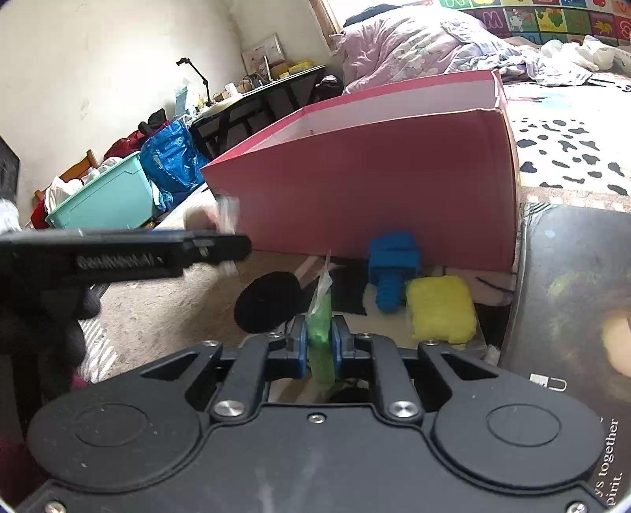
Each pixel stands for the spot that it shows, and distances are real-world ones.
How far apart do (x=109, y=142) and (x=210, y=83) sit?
0.797 metres

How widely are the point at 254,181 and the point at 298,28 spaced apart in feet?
6.268

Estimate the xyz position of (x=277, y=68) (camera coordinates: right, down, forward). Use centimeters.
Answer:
(-27.5, -127.6, 167.7)

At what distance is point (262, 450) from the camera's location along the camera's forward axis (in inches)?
1.76

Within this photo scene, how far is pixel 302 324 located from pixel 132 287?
1.211ft

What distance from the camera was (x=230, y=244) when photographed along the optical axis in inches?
6.01

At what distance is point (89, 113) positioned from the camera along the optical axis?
1064 millimetres

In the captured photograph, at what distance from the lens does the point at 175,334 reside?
244 mm

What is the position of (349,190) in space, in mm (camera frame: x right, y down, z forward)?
(21, -44, 190)

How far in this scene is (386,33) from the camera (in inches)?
36.96

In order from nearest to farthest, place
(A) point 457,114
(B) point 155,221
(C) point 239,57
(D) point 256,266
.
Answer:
(A) point 457,114 → (D) point 256,266 → (B) point 155,221 → (C) point 239,57

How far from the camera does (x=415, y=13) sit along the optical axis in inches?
35.07

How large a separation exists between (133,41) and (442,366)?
2054mm

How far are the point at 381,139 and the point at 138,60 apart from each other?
1.876m

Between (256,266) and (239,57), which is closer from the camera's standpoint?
(256,266)

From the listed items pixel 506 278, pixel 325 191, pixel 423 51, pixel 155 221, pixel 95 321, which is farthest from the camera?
pixel 155 221

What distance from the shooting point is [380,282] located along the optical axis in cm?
18.4

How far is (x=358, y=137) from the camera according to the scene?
0.522ft

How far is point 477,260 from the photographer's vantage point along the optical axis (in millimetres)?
171

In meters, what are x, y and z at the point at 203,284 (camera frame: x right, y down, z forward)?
(-0.122, 0.030, 0.296)

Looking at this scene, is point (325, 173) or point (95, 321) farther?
point (95, 321)

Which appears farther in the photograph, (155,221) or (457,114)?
(155,221)

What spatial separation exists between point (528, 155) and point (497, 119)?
220 millimetres
